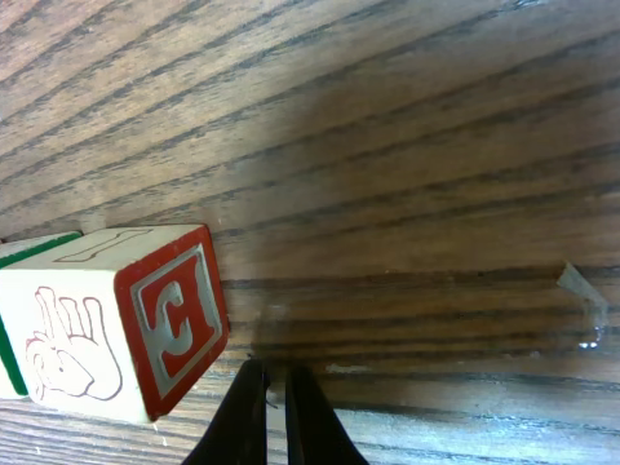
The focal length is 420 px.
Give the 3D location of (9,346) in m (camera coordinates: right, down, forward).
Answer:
(-0.063, 0.024, 0.084)

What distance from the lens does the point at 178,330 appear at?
80 millimetres

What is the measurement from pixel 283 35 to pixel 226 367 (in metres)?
0.076

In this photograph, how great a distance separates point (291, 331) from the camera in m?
0.094

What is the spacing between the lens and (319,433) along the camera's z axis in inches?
2.51

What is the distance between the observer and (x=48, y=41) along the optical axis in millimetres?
91

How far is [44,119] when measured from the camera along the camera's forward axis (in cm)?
9.8

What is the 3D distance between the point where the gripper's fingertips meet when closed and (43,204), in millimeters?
78

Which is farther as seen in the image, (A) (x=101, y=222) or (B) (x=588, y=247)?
(A) (x=101, y=222)

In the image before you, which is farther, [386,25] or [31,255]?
[31,255]

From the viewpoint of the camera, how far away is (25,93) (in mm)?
98

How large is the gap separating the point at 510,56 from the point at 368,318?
53 millimetres

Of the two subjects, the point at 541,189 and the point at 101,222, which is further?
the point at 101,222

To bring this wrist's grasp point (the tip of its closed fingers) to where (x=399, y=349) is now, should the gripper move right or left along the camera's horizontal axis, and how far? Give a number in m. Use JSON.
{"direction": "right", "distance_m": 0.023}

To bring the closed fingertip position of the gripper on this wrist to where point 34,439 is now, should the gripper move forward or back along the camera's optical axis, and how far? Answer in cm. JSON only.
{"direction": "forward", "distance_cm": 4.8}

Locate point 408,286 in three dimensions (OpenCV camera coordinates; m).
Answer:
(0.019, 0.010, 0.082)

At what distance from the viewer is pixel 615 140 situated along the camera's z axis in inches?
2.56

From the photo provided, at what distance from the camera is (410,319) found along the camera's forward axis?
3.31 inches

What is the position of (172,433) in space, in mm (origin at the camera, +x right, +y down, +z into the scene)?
(-39, 57, 117)

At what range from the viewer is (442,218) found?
7.6 centimetres

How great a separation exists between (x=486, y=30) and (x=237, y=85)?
0.044 m

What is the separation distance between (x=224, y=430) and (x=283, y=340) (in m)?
0.033

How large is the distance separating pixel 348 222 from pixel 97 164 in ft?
0.202

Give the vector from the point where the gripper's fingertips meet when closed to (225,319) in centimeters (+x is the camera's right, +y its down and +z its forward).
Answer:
(-1.5, -1.4, 0.2)
